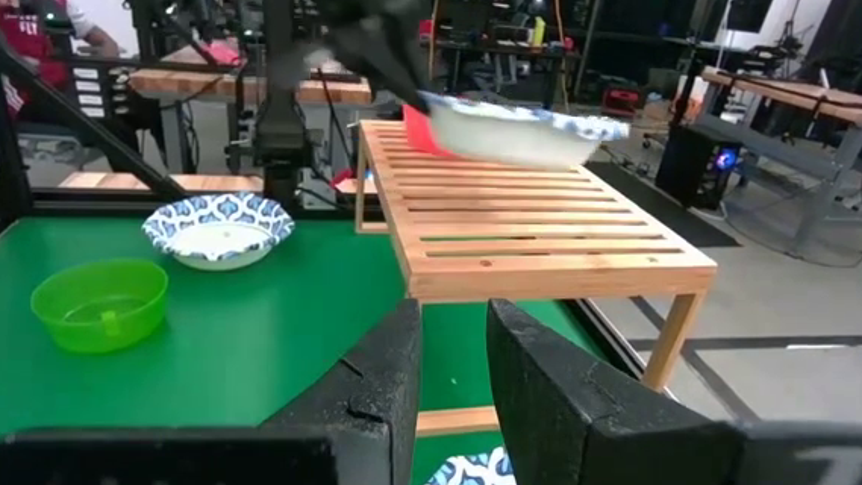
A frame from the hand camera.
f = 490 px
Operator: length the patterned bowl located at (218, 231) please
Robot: Around 158 mm, longest side.
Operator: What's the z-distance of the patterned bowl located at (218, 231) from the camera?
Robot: 592 mm or so.
